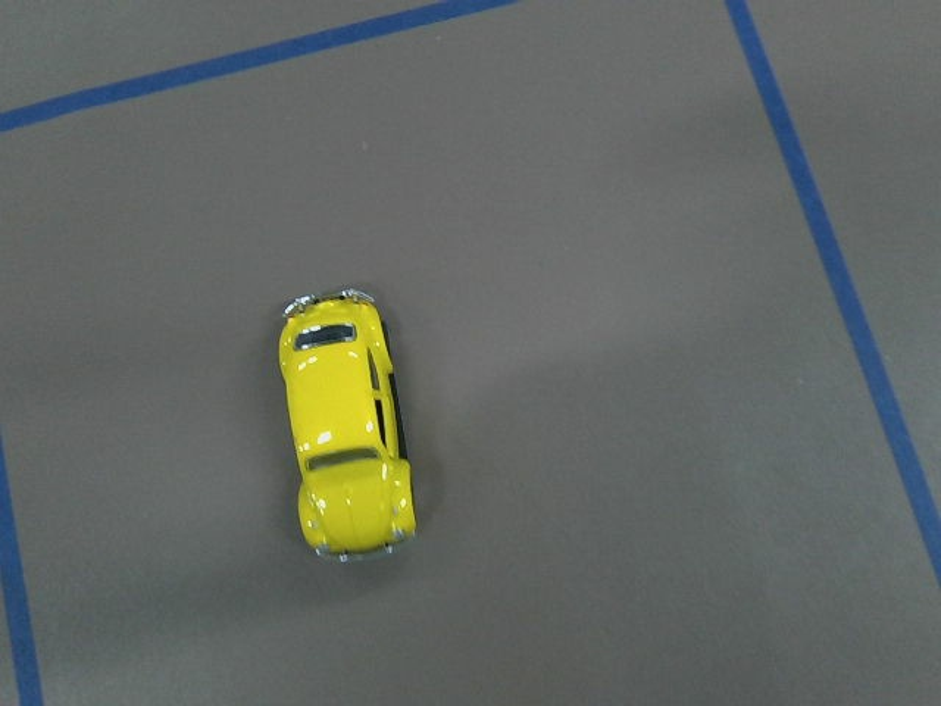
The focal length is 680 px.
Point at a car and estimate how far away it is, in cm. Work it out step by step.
Pixel: (355, 496)
Edge pixels: (330, 295), (362, 556)
Span in the image = sqrt((362 - 330)^2 + (556 - 295)^2) = 263 px
Physical span ≈ 11.8 cm
Depth = focal length * physical span / span in the image = 680 * 11.8 / 263 = 30.5 cm
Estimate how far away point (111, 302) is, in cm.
33.7
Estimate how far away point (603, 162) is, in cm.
34.3
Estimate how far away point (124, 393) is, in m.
0.329
